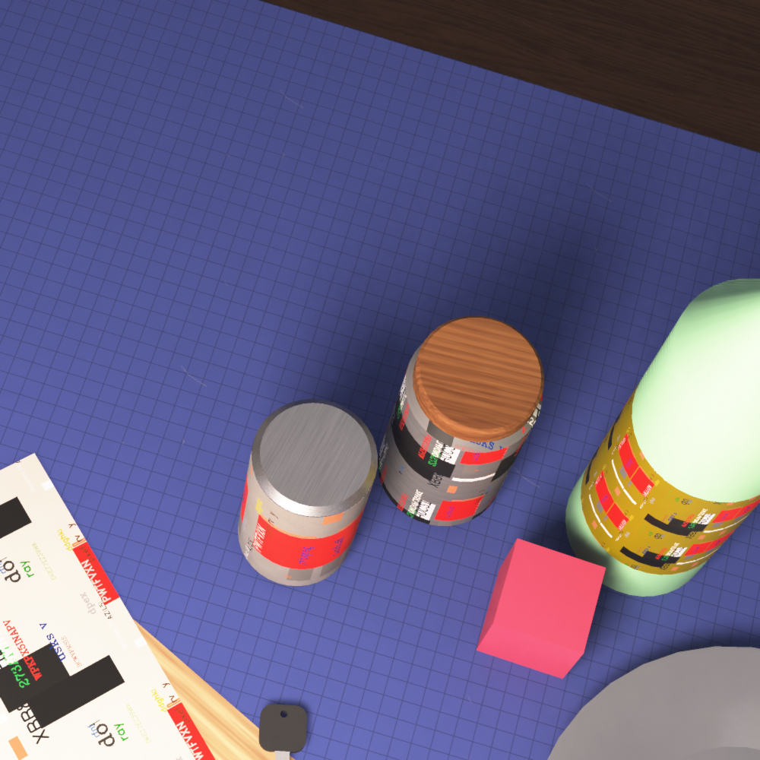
Query: Which one's nearer, the spot at pixel (701,92) or the spot at pixel (60,635)?
Result: the spot at pixel (60,635)
Query: Along the viewing direction, how far away is the jar seen at (460,419)?
Result: 95.8cm
Query: Taking depth into account, what's the distance between the key seen at (283,729) and the can seen at (305,491)?
Result: 15.1cm
Query: How far from the camera would you say the key seen at (283,729) is?
Result: 101.5cm
Query: How far is the block seen at (541,609) located from the jar seen at (460,419)?
Result: 12.7cm
Query: What depth would a depth sensor at the camera report for the block seen at (541,609)?
Result: 101.4cm
Query: Is the spot at pixel (747,429) at less than 50cm from the camera? Yes or no?
Result: no
Query: Tell me the distance between the camera and the can seen at (305,491).
Result: 94.9cm
